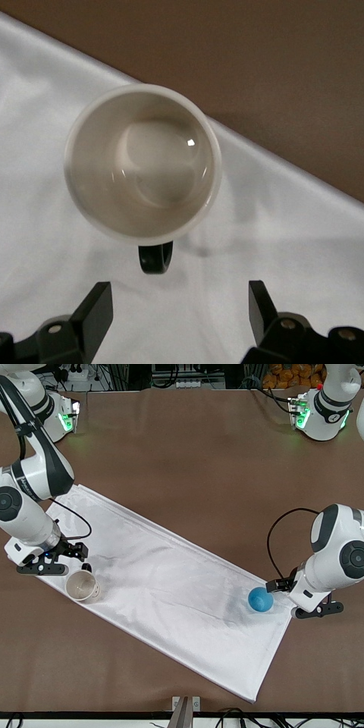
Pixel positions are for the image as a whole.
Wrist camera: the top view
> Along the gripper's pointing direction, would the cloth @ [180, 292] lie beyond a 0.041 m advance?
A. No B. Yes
B
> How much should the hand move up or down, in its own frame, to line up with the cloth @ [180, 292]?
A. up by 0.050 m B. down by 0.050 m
B
